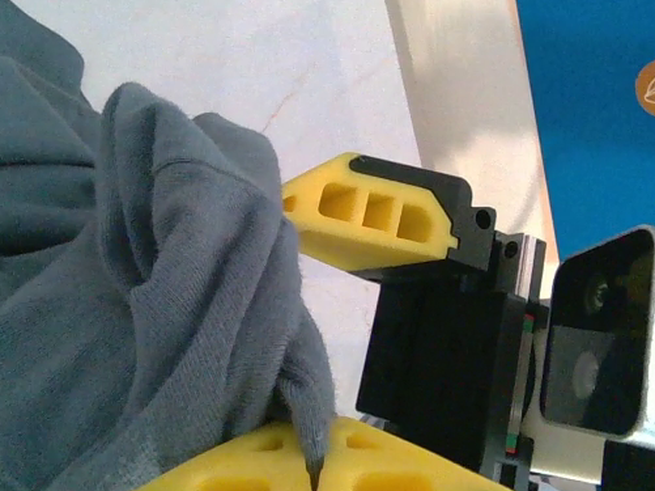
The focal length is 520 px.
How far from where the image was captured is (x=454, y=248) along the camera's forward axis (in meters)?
0.155

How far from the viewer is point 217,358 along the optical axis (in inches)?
3.28

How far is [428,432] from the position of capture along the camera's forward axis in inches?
6.52

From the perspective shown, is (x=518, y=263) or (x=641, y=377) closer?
(x=641, y=377)

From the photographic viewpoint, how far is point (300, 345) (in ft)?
0.291

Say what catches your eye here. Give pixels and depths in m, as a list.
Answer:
- t-shirt (86, 320): 0.115 m

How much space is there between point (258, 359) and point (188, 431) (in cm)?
1.6

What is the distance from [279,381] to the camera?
86 millimetres

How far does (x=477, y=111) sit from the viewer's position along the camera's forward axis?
0.657m

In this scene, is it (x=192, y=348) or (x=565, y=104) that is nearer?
(x=192, y=348)

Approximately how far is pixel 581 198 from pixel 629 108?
110mm

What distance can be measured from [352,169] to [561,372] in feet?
0.253

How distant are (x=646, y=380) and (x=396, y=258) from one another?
0.082 metres

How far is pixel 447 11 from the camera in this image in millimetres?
638

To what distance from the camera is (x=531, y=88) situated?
613mm

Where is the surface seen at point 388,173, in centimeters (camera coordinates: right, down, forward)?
(1.8, -2.1, 15.4)

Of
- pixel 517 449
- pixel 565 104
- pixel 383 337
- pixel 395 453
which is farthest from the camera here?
pixel 565 104

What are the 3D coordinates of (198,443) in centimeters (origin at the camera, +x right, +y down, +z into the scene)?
(-2.1, 3.2, 8.1)
